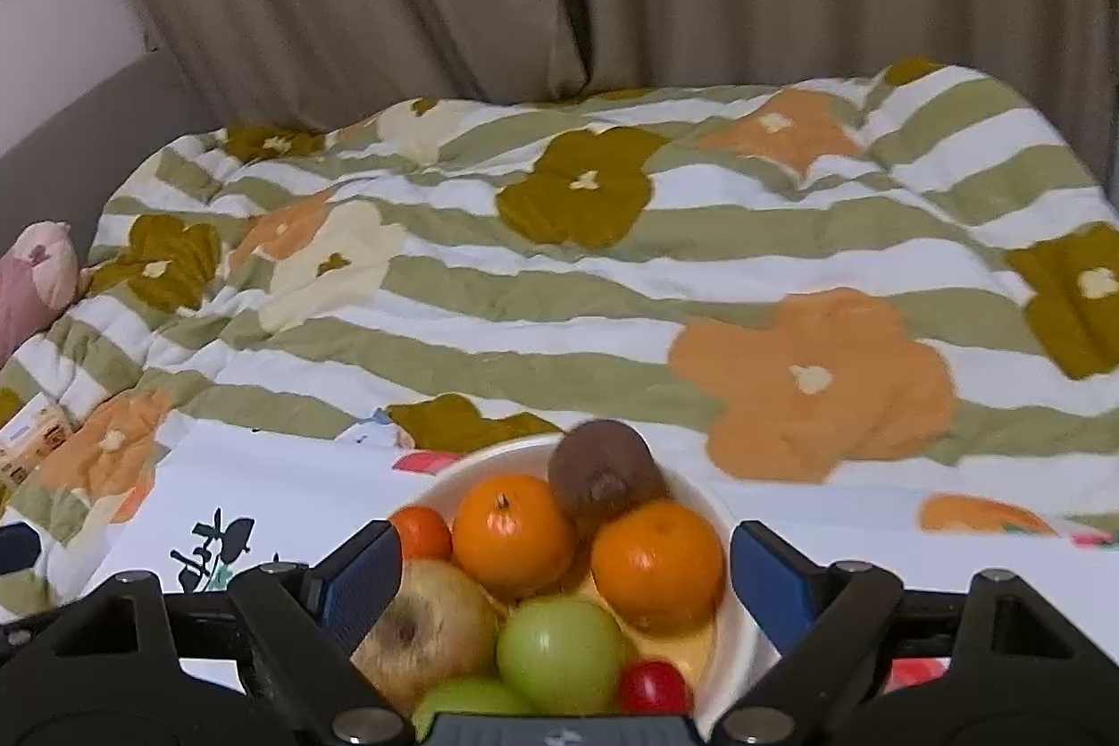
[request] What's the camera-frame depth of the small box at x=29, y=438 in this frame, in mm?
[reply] About 767 mm from the camera.
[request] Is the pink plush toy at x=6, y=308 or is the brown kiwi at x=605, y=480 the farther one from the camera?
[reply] The pink plush toy, I'd say.
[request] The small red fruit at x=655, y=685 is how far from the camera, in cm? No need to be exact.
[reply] Roughly 25 cm.
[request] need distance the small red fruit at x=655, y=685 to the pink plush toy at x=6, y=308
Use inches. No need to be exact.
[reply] Looks like 48 in.
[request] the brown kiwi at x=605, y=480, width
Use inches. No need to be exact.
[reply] It's about 2 in across.
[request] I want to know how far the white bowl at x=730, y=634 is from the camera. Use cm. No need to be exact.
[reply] 27 cm, roughly.
